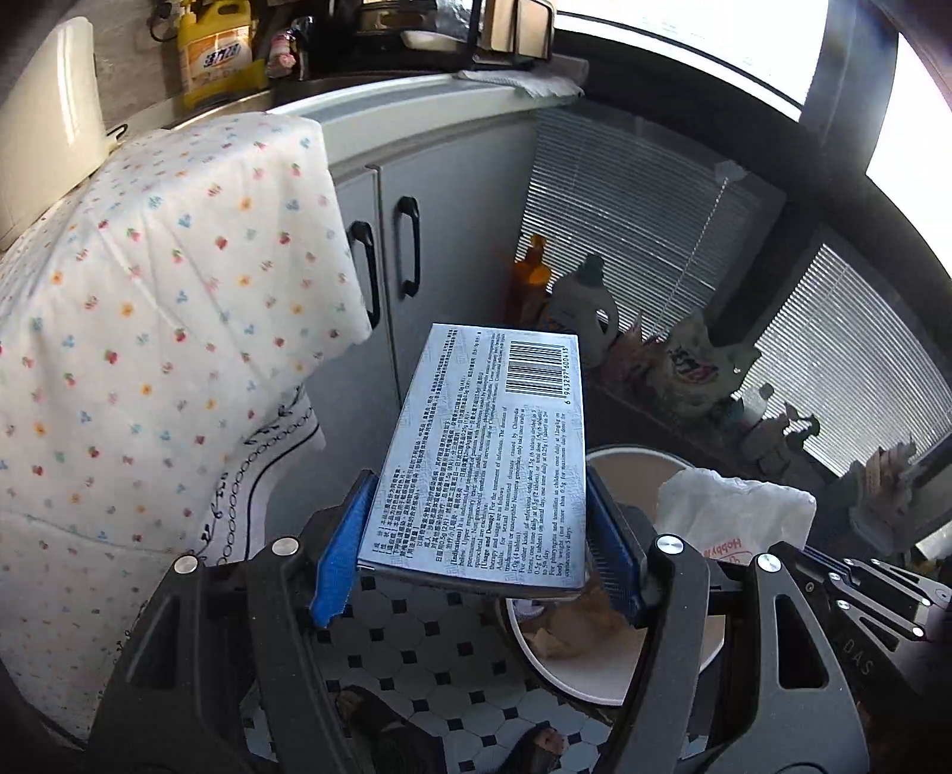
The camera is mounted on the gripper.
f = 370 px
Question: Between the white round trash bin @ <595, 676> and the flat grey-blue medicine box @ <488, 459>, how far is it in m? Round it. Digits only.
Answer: 0.35

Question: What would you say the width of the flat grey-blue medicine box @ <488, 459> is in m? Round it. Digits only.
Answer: 0.06

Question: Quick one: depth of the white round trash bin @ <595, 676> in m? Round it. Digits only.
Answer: 0.27

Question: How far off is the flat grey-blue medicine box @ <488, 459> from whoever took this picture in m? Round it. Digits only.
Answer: 0.11

